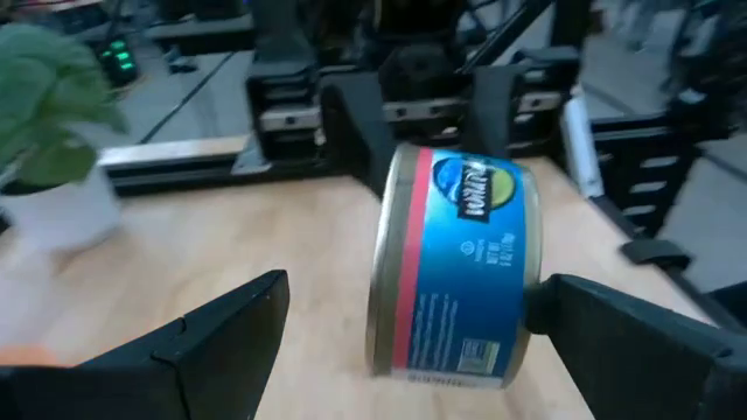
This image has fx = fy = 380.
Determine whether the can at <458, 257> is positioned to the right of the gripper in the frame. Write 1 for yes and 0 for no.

1

